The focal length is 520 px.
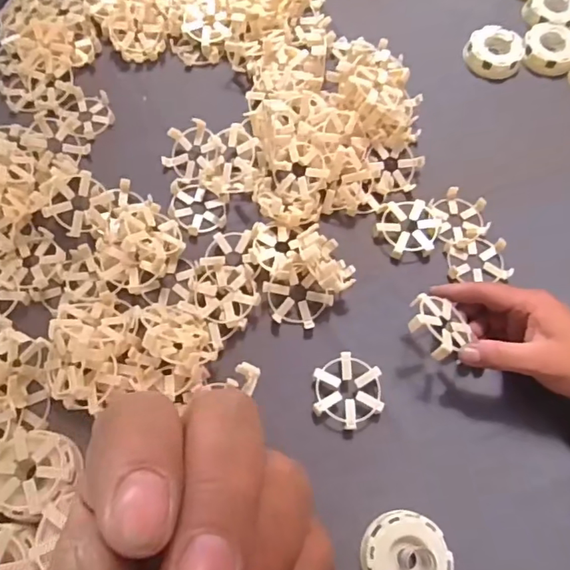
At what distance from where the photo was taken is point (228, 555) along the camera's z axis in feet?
0.34

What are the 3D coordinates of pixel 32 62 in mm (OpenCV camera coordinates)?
(-283, -249, 582)

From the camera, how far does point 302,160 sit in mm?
517

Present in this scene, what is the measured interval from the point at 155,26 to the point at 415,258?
0.40 meters

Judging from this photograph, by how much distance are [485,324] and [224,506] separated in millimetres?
404

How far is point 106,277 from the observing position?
474 mm

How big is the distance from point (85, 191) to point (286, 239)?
0.643 ft

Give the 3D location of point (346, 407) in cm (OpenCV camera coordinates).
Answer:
(5.2, 10.4, 44.1)

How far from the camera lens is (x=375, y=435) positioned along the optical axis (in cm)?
44.6

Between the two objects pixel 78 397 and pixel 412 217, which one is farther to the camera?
pixel 412 217

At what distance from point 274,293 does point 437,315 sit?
14.7 cm

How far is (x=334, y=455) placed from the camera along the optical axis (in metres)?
0.44

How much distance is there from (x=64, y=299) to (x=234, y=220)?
178mm

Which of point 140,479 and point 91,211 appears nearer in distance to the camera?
point 140,479

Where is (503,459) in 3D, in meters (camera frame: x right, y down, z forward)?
(0.186, 0.148, 0.443)

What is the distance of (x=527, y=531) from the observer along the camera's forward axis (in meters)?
0.43

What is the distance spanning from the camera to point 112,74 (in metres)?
0.60

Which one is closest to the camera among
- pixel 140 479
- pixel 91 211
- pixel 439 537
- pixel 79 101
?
pixel 140 479

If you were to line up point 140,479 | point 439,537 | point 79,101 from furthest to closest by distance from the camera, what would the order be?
1. point 79,101
2. point 439,537
3. point 140,479

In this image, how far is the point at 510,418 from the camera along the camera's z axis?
0.45 metres

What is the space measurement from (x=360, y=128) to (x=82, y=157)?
29.6cm

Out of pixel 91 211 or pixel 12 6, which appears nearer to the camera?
pixel 91 211

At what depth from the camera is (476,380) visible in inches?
18.21
